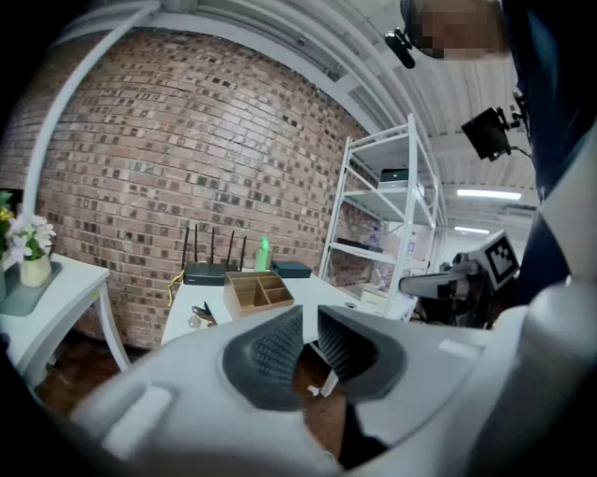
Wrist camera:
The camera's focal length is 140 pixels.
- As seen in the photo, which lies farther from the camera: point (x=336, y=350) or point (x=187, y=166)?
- point (x=187, y=166)
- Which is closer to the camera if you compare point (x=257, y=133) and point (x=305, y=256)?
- point (x=257, y=133)
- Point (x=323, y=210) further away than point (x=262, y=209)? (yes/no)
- yes
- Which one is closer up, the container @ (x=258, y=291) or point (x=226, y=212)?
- the container @ (x=258, y=291)
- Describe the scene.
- A gripper with dark ridged fingers points toward a white table by a brick wall, with a black multi-antenna router, a brown compartment box and a green bottle on it. A white shelving unit stands to the right, and flowers in a pale vase sit on another white table to the left. Part of a person and some robotic-looking equipment are visible on the right.
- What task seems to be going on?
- The exact task isn't clear, but the empty gripper is facing a table of objects, perhaps to pick up or tidy something.
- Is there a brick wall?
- Yes, a brick wall fills much of the background.
